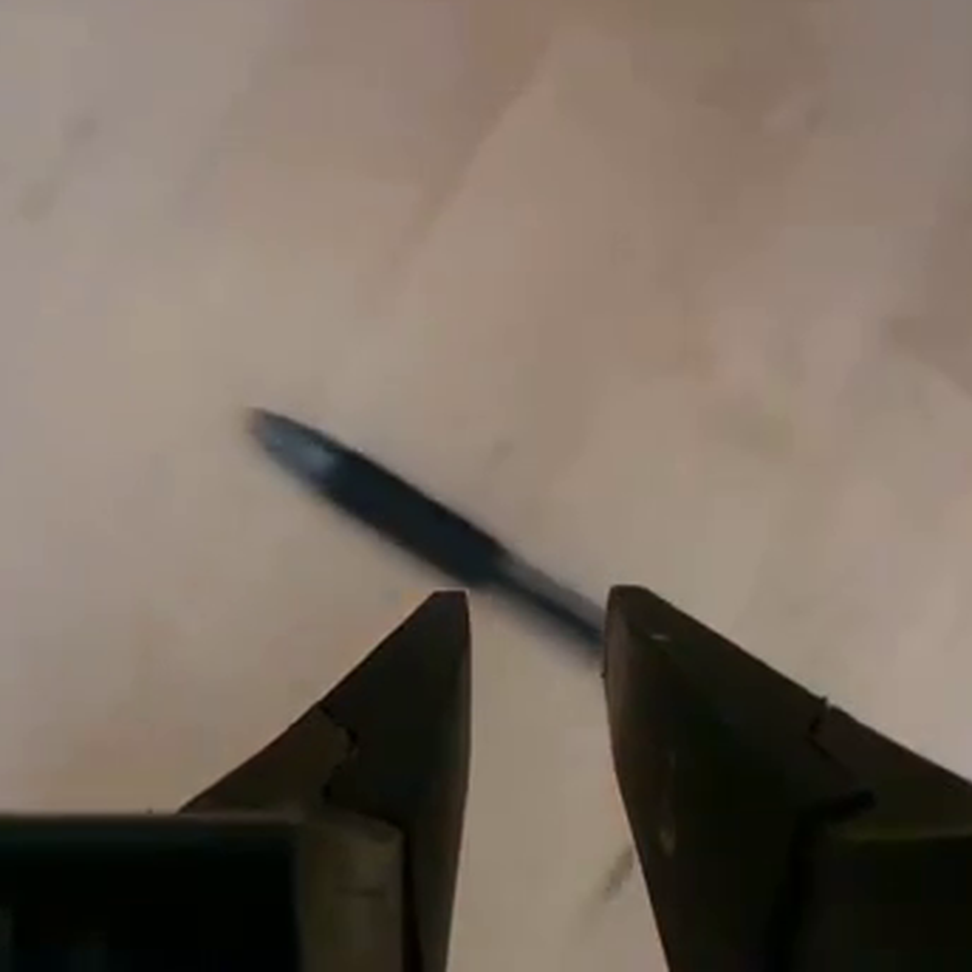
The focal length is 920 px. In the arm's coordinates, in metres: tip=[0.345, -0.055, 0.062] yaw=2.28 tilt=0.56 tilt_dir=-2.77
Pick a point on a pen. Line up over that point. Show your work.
Pen: at (419, 529)
Going straight down, the gripper lands at: (413, 634)
Error right in the image ~ 0.000 m
Error up in the image ~ 0.020 m
Image right, in the arm's axes = (cos(yaw), sin(yaw)) = (cos(2.28), sin(2.28)) = (-0.651, 0.759)
Image up, in the arm's axes = (-sin(yaw), cos(yaw)) = (-0.759, -0.651)
Move = error right * image right + error up * image up = 0.000 * (-0.651, 0.759) + 0.020 * (-0.759, -0.651) = (-0.015, -0.013) m
Goal = tip + move = (0.345, -0.055) + (-0.015, -0.013) = (0.330, -0.068) m
Length of the move = sqrt((-0.015)**2 + (-0.013)**2) = 0.01985 m
Lined up to begin with (within 0.02 m)? 0.01985 < 0.02, so yes
